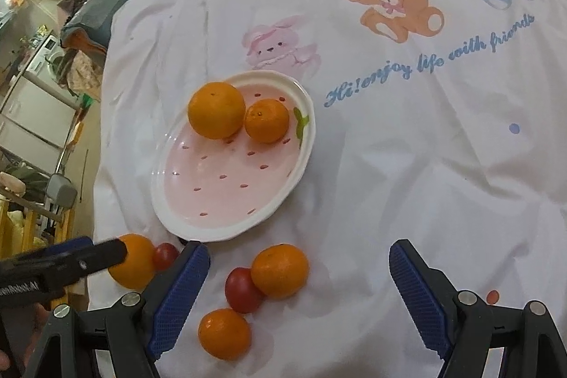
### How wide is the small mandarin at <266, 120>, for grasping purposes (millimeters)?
Roughly 46 mm.

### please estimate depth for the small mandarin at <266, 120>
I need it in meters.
0.251 m.

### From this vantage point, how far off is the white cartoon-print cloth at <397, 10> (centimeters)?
It's 26.8 cm away.

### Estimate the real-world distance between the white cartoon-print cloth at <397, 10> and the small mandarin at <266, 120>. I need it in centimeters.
The distance is about 20.7 cm.

